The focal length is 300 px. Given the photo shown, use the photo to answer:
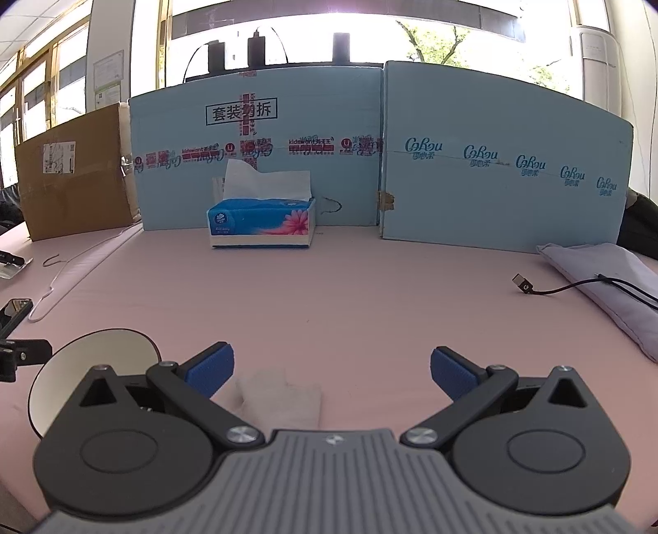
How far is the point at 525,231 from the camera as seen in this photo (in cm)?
42.7

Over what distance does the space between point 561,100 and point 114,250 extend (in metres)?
0.819

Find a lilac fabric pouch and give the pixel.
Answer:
[595,261]

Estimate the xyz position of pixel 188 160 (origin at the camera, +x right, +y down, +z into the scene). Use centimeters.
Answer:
(-26.1, -20.6, 48.9)

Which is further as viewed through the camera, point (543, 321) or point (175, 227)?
point (175, 227)

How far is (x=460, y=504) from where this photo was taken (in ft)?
0.117

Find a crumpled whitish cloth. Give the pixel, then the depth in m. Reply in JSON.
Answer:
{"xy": [284, 397], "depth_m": 0.211}

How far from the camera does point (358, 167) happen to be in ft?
1.616

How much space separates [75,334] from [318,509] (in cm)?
36.3

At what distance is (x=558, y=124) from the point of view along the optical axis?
33.9 cm

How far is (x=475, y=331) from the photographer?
27.4 cm

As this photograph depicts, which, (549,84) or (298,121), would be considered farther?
(549,84)

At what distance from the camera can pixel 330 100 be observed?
0.443 m

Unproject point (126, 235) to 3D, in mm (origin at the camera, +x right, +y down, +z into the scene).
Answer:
(-427, -78, 534)

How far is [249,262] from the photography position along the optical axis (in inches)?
16.29

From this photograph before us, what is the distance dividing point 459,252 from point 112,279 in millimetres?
527

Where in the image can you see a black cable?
(555, 290)

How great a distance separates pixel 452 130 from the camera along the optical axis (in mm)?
384

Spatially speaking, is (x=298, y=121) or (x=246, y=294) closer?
(x=246, y=294)

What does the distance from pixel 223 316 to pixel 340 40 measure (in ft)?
1.775

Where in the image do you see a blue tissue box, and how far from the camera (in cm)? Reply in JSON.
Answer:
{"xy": [261, 224], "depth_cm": 43.1}
